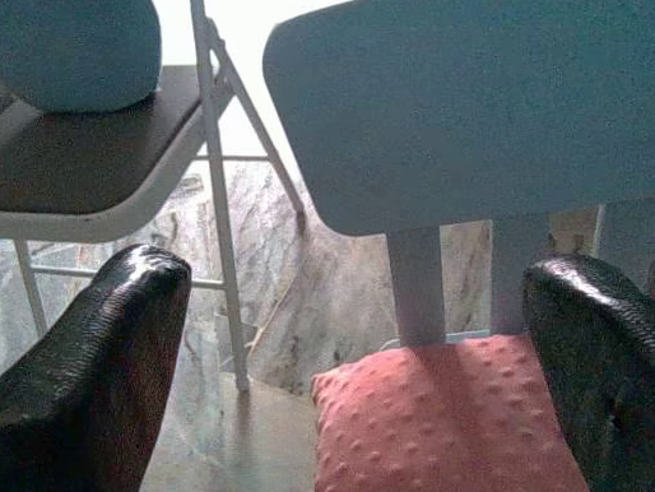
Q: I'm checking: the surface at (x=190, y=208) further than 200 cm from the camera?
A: Nope
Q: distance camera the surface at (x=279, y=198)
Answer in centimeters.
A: It's about 115 cm away.
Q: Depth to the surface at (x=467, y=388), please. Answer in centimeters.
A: Estimated at 43 cm.
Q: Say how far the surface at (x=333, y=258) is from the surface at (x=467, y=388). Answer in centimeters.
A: It's about 61 cm.
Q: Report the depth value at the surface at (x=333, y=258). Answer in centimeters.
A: Maybe 102 cm.
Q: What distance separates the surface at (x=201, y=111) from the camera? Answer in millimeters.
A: Looks like 732 mm.
